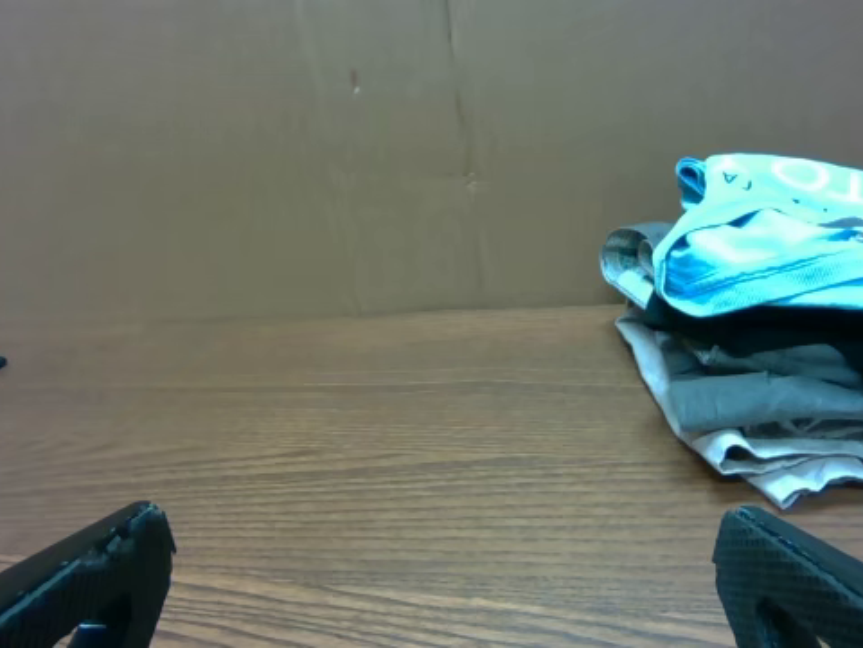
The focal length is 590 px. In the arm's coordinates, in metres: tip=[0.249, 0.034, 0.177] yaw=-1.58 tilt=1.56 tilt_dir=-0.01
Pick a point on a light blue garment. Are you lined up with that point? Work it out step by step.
Light blue garment: at (800, 233)
Where the gripper would land if lowered straight down: below the picture
Offset right in the picture ≈ 0.196 m
Offset up in the picture ≈ 0.245 m
Picture right, in the arm's axes = (cos(yaw), sin(yaw)) = (cos(-1.58), sin(-1.58)) = (-0.009, -1.000)
Picture up, in the arm's axes = (-sin(yaw), cos(yaw)) = (1.000, -0.009)
Move = offset right × picture right + offset up × picture up = 0.196 × (-0.009, -1.000) + 0.245 × (1.000, -0.009) = (0.243, -0.198) m
New position = tip + move = (0.249, 0.034) + (0.243, -0.198) = (0.492, -0.164) m
Distance to move = √(0.243² + (-0.198)²) = 0.313 m
Lined up (within 0.02 m)? 0.313 ≥ 0.02, so no
